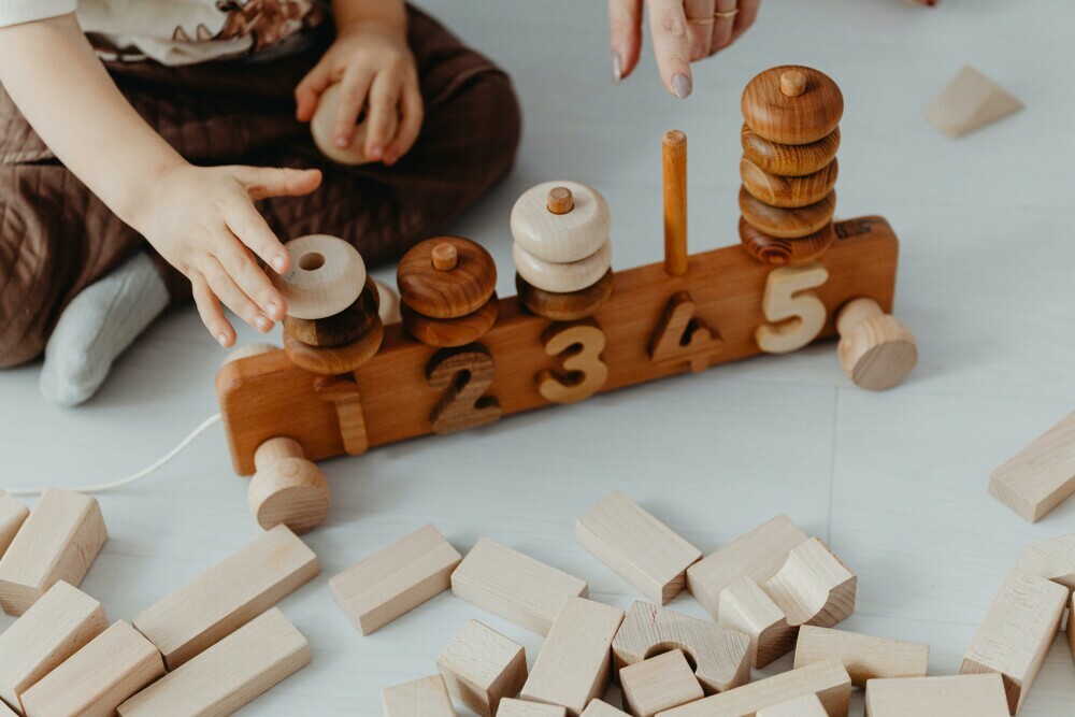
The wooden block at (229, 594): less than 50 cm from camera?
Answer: no
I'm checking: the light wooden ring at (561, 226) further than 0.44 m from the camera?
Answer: yes
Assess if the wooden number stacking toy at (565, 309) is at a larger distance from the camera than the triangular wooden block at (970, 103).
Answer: no
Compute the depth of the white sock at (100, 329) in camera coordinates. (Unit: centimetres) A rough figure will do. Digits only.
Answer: 115
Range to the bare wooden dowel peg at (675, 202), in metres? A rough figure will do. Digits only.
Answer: 1.07
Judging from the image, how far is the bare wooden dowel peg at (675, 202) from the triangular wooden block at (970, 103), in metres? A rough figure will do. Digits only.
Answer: 0.32
